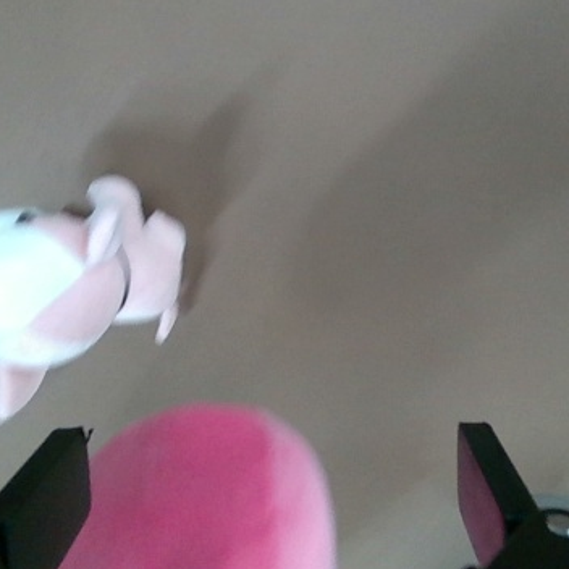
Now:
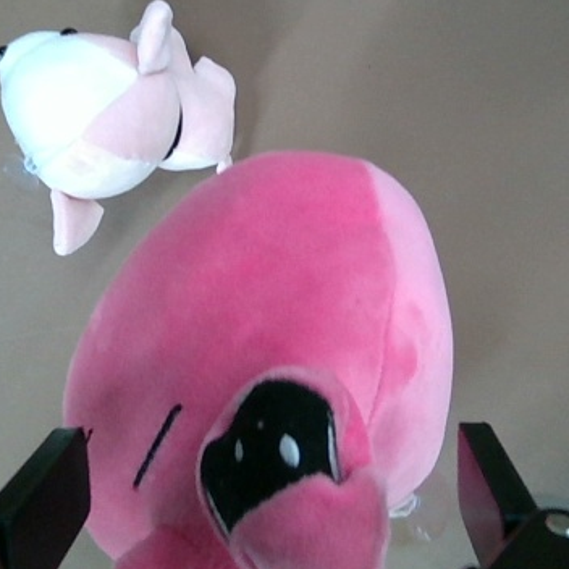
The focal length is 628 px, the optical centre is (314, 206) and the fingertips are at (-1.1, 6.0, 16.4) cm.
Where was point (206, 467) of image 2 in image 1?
out of view
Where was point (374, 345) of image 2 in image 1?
out of view
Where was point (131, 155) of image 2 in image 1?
[75, 338]
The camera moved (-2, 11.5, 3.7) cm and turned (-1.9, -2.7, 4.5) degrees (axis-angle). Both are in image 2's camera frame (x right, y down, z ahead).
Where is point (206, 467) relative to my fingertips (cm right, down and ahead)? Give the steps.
Same point in image 1: out of view, so can't triangulate
Depth by eye ≈ 14.9 cm
Right of the camera = (x − centre x) × depth ÷ focal length = (206 − 314) × 14.9 ÷ 628 = -2.6 cm
Down from the camera = (y − centre y) × depth ÷ focal length = (467 − 206) × 14.9 ÷ 628 = 6.2 cm
Offset = (right, down, depth) − fingertips = (-2.6, 6.2, 14.9) − (-1.1, 6.0, 16.4) = (-1.5, 0.2, -1.5) cm
Between the fingers? yes
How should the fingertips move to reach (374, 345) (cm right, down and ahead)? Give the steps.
Same point in image 1: out of view, so can't triangulate
Depth by eye ≈ 17.4 cm
Right of the camera = (x − centre x) × depth ÷ focal length = (374 − 314) × 17.4 ÷ 628 = 1.7 cm
Down from the camera = (y − centre y) × depth ÷ focal length = (345 − 206) × 17.4 ÷ 628 = 3.9 cm
Offset = (right, down, depth) − fingertips = (1.7, 3.9, 17.4) − (-1.1, 6.0, 16.4) = (2.8, -2.1, 1.0) cm
Between the fingers? no
